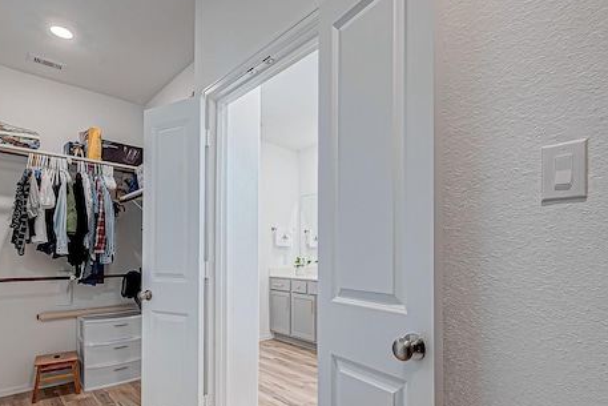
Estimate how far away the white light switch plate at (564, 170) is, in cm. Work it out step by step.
Edge pixels: (565, 142), (565, 200)
True size ≈ 12.2 cm
Size in the image = 200 − 142 = 58 px
Focal length ≈ 350 px
Distance from the camera = focal length × true size / size in the image = 350 × 12.2 / 58 = 73.6 cm
